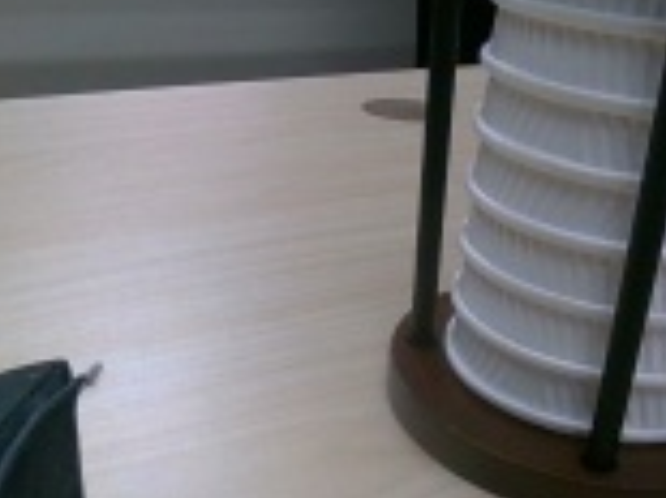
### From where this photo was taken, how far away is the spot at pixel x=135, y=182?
~397mm

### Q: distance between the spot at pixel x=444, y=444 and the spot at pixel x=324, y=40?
~1727mm

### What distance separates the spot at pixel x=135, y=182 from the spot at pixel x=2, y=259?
~91mm

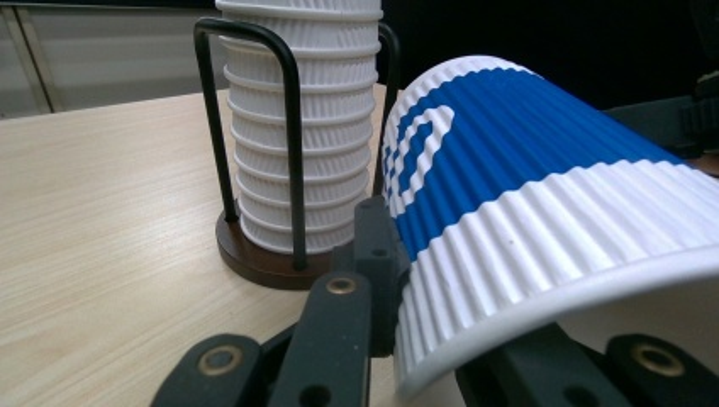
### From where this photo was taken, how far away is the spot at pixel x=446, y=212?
~78mm

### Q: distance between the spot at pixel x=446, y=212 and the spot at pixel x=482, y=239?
~12mm

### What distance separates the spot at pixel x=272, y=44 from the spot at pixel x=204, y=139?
~260mm

